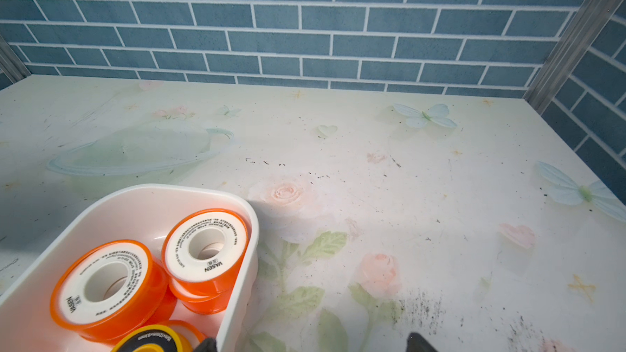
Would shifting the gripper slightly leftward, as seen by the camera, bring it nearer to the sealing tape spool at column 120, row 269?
Yes.
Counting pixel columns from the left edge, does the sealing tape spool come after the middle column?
No.
